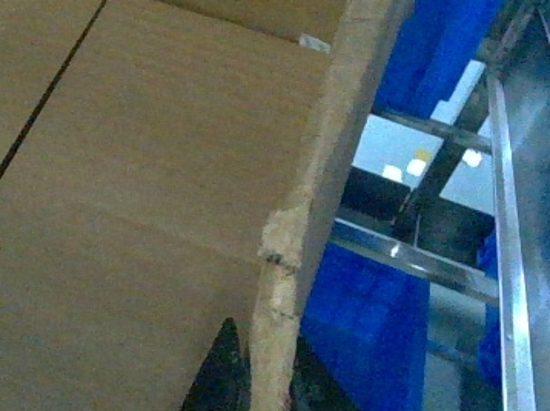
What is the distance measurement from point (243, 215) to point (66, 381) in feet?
0.355

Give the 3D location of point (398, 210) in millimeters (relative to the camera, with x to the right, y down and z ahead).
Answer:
(211, 9, 1104)

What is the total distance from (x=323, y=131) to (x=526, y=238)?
0.495 meters

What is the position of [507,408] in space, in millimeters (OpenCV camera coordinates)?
(149, 132, 420)

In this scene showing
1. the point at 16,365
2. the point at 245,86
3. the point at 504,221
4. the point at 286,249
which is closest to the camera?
the point at 286,249

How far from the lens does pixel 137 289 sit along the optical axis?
26.6 centimetres

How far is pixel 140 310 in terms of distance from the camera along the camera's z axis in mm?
262

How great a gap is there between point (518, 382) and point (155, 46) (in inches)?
12.71

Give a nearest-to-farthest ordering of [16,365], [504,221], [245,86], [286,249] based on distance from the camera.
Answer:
[286,249] < [16,365] < [245,86] < [504,221]

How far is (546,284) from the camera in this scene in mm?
472

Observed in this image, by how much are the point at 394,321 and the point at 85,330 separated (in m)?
0.605

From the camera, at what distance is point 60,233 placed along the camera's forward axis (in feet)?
0.897

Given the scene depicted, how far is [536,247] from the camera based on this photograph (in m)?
0.511

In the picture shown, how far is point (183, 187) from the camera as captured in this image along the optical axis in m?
0.294

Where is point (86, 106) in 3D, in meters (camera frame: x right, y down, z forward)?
(-0.097, -0.051, 0.308)

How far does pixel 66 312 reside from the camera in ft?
0.840

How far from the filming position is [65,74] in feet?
1.035

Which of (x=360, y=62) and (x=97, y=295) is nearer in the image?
(x=360, y=62)

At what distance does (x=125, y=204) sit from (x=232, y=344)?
0.213 m

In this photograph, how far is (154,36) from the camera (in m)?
0.335

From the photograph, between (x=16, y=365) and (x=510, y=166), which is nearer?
(x=16, y=365)

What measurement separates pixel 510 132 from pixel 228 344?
2.198 ft

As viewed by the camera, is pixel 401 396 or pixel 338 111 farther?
pixel 401 396
